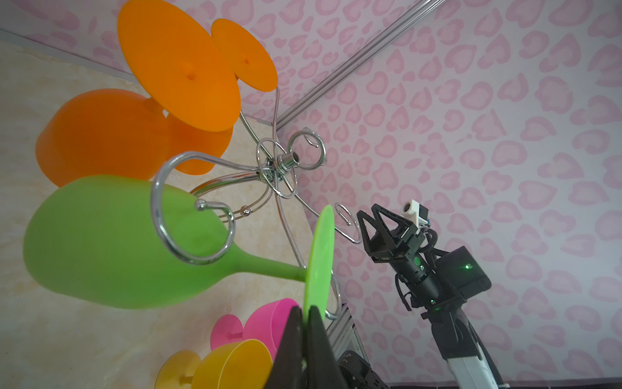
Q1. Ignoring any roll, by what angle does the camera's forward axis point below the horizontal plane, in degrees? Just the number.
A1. 28

